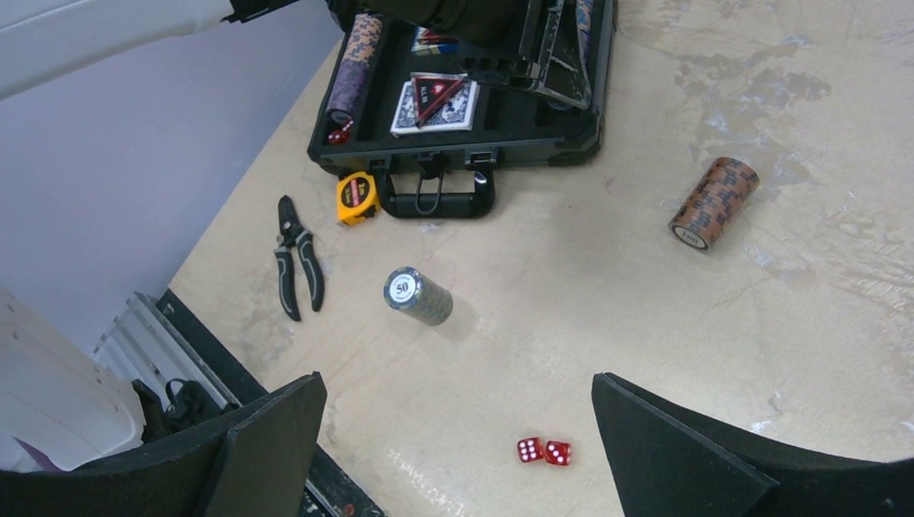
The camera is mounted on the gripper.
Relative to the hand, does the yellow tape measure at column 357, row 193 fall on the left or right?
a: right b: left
b: left
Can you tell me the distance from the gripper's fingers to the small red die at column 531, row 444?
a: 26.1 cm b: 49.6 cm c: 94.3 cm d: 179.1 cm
a: 26.1 cm
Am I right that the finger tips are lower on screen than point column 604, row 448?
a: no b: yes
a: no
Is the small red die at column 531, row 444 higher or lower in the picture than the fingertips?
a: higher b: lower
b: lower
